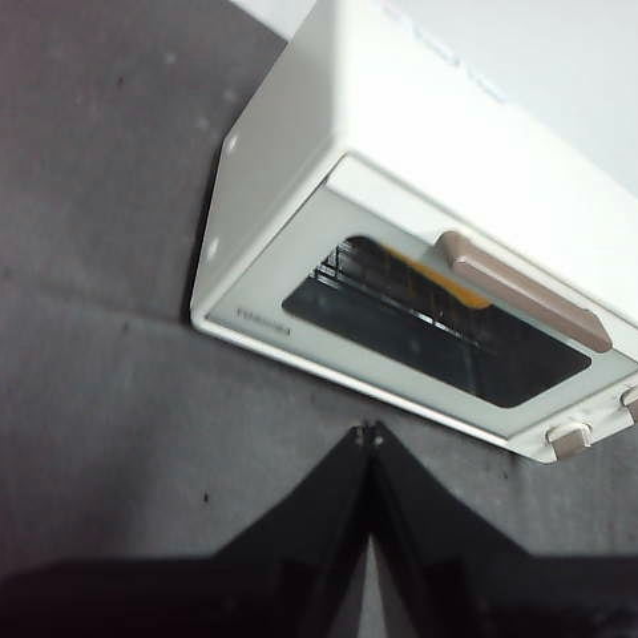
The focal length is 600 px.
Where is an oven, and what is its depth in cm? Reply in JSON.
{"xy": [465, 160], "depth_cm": 36.2}
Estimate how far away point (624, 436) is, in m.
0.746
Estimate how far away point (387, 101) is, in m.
0.336
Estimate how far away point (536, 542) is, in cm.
53.1
